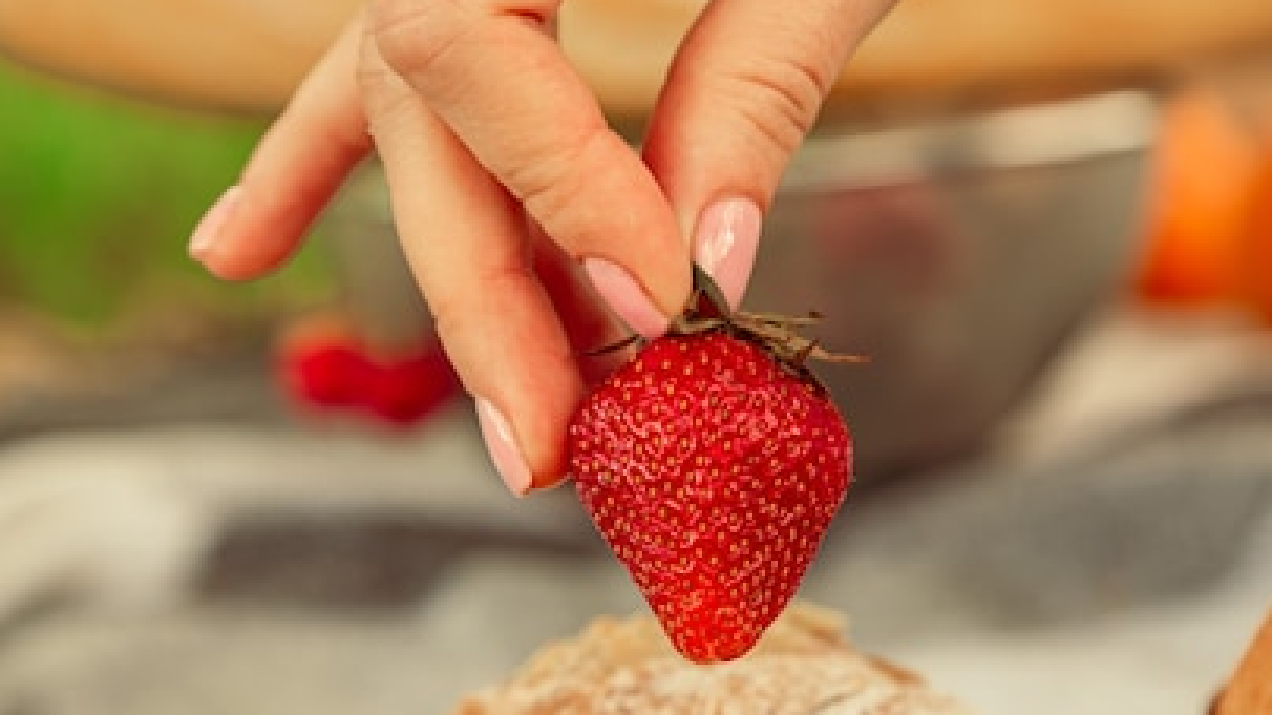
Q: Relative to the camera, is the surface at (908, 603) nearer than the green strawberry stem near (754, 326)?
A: no
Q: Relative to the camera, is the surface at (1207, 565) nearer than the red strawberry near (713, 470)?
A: no
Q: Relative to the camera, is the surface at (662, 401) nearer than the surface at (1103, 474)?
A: yes
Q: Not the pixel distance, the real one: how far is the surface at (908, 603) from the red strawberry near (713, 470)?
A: 14.4 inches
